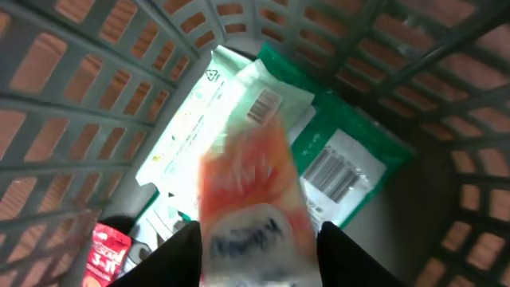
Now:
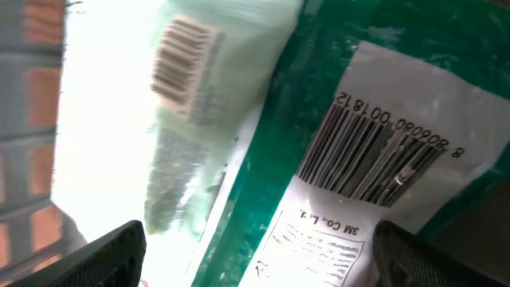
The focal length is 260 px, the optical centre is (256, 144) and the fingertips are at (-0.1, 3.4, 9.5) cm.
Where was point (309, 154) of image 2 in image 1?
[311, 167]
